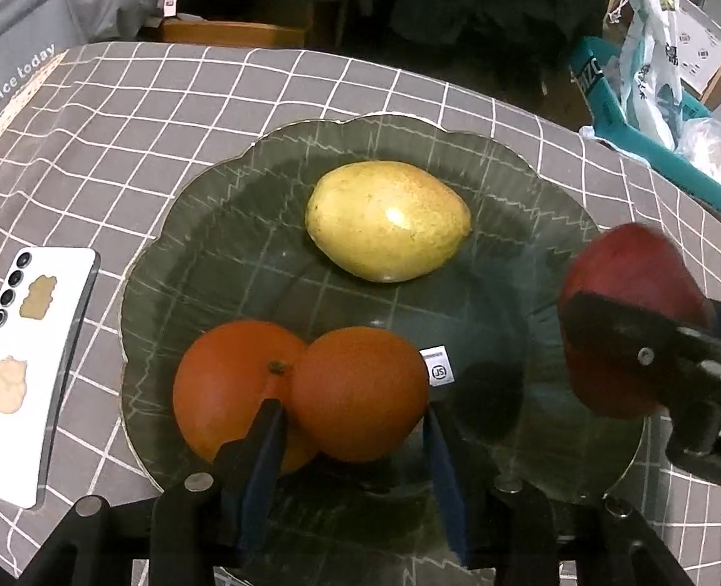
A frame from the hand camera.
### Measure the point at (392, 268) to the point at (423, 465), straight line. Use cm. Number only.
9.8

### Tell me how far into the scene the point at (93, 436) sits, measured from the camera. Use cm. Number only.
15.3

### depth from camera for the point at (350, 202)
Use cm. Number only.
17.7

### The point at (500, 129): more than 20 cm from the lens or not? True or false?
true

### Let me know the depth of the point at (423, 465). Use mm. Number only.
173

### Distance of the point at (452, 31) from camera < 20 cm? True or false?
false

